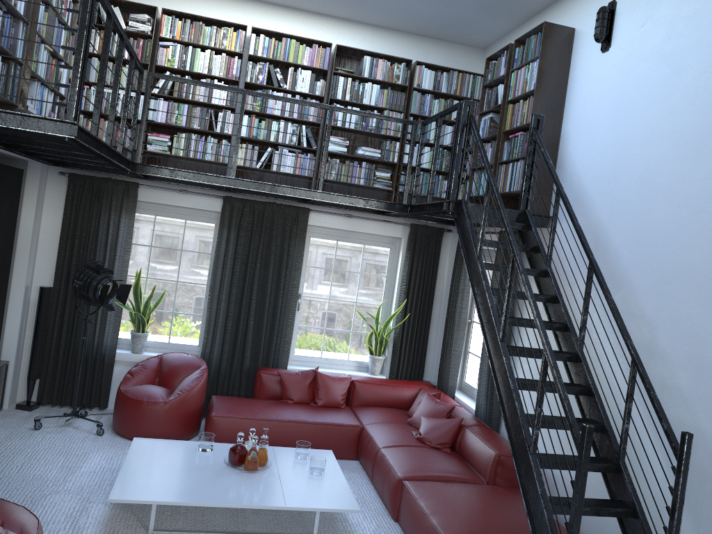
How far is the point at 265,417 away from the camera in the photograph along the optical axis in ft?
18.9

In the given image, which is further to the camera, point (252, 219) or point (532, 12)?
point (252, 219)

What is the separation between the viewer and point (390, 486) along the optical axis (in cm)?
481

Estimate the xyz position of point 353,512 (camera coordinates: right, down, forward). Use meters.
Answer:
(-0.02, 1.87, 4.26)

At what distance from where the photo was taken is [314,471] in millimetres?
4780

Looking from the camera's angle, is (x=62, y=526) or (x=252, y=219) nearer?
(x=62, y=526)

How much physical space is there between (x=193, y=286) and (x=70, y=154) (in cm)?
221

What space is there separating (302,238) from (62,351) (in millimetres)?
2696

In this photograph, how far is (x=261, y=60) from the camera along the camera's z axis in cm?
651

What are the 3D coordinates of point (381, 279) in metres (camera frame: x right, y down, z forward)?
(0.30, 0.43, 7.19)

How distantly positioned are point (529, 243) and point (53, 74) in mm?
4195

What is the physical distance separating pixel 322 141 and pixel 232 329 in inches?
87.9

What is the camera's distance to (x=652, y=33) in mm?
4245

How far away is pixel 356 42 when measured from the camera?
6.90 metres

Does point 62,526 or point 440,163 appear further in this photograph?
point 440,163

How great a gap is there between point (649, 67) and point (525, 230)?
149 centimetres

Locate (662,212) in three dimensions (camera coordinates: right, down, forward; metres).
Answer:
(1.94, -0.19, 3.90)

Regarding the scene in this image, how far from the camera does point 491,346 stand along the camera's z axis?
409 centimetres

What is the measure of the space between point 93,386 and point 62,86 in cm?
388

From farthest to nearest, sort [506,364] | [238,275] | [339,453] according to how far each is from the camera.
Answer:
[238,275]
[339,453]
[506,364]

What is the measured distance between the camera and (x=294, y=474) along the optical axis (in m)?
4.74

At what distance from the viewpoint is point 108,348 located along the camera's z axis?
249 inches

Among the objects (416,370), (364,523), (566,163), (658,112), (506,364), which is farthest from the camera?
(416,370)
